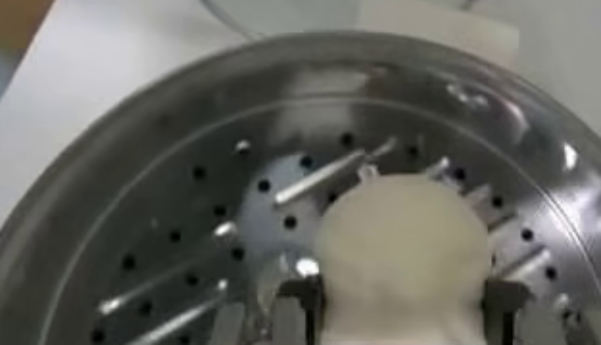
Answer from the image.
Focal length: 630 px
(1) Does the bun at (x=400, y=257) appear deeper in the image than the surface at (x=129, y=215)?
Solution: No.
